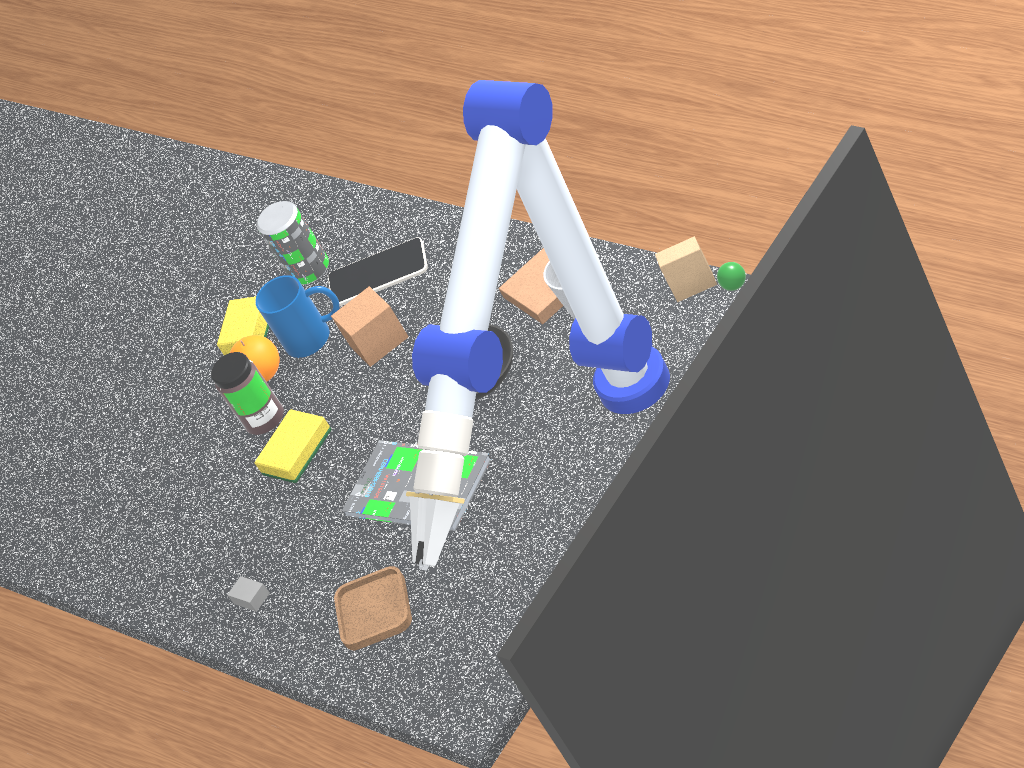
Camera distance of the point at column 220, row 685? Answer: 15.6 ft.
Say the depth of the jar near column 247, row 393. Answer: 13.5 ft.
Could you tell me how far apart the jar near column 247, row 393 and the point at column 593, row 409 really are? Answer: 1.7 ft.
Give the depth of the block near column 248, row 593 relative to the camera. Answer: 13.0 ft.
Is the box near column 685, row 269 located more distant from the camera compared to the point at column 179, row 660? (yes/no) Answer: No.
Tell me the distance from the viewpoint to the point at column 497, row 436. Answer: 13.1 ft.
